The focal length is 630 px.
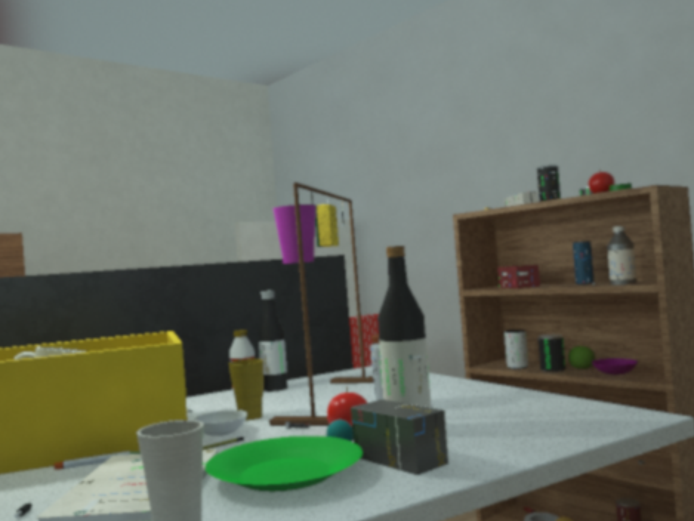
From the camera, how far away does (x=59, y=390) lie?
3.149 ft

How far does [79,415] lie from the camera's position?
0.97m

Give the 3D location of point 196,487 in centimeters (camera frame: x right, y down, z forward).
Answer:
(-16.0, 24.2, 65.9)

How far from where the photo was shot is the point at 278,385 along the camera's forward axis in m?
1.44

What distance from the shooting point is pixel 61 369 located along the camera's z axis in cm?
96.2

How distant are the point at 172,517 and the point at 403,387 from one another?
0.44 meters

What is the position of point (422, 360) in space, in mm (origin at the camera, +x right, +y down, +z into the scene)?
(119, 159, 1001)

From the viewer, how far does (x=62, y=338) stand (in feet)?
4.77

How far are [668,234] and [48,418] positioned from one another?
153.8 centimetres

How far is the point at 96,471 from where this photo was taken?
87.0 centimetres

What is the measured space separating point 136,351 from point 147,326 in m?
0.58

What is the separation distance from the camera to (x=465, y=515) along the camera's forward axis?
223.4 cm

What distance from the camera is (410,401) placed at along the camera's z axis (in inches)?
38.97

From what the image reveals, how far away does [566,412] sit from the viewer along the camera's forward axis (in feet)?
3.54

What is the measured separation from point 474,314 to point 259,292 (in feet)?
2.68

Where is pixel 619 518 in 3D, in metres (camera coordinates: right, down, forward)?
(0.815, 0.776, 1.918)

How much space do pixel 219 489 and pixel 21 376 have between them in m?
0.38
